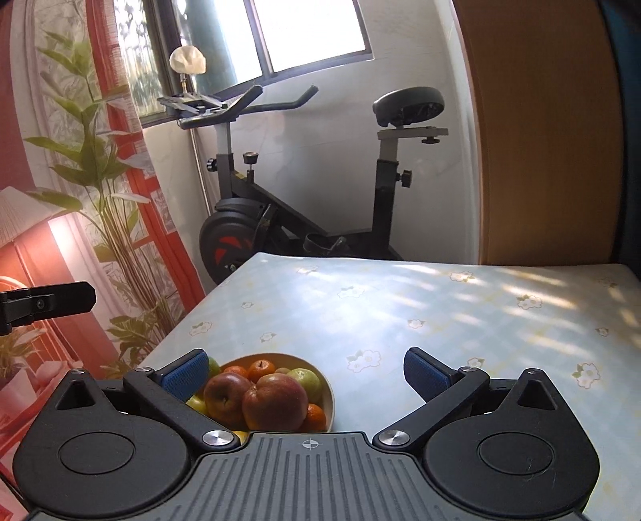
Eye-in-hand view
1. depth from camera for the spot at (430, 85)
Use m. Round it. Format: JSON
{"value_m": 0.84}
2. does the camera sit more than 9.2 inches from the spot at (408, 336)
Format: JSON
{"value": true}
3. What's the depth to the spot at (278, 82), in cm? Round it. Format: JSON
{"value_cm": 106}
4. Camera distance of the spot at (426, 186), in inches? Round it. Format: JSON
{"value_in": 42}
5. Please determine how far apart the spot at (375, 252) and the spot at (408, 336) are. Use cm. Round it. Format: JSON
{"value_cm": 60}
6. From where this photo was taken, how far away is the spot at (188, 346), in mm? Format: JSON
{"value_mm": 495}
